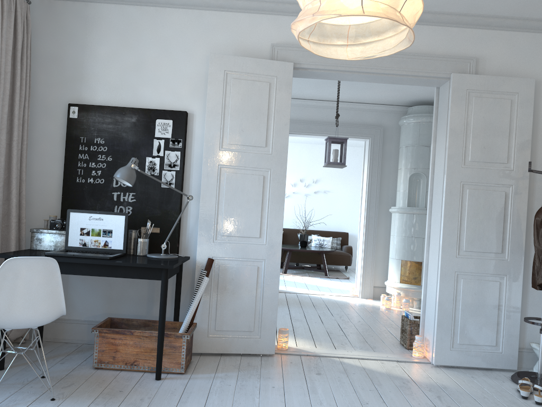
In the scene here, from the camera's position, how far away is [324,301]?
20.9 feet

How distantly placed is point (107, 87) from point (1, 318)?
205 cm

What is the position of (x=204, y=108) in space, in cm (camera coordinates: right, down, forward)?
(-54, -84, 381)

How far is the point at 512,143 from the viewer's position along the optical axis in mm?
3754

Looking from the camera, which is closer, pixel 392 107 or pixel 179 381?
pixel 179 381

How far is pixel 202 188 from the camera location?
11.9ft

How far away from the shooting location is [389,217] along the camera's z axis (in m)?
6.86

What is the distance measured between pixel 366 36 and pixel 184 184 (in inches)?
104

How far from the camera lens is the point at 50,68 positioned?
380cm

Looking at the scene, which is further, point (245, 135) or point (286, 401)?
point (245, 135)

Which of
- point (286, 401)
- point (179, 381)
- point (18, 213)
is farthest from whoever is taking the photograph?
point (18, 213)

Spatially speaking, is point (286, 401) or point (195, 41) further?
point (195, 41)

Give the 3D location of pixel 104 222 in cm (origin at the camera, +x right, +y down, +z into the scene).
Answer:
(-121, 8, 342)

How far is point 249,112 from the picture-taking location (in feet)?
12.1

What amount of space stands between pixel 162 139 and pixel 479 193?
101 inches

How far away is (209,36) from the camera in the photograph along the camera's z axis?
3.81m

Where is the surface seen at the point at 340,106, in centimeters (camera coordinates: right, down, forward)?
(101, -152, 680)

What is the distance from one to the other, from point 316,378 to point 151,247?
5.31ft

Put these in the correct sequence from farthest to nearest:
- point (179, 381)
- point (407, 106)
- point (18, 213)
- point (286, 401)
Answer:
point (407, 106) → point (18, 213) → point (179, 381) → point (286, 401)

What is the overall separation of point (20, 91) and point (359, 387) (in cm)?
332

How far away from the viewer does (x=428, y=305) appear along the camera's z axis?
397cm

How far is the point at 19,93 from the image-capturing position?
351 cm

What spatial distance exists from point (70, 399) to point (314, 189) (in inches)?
338
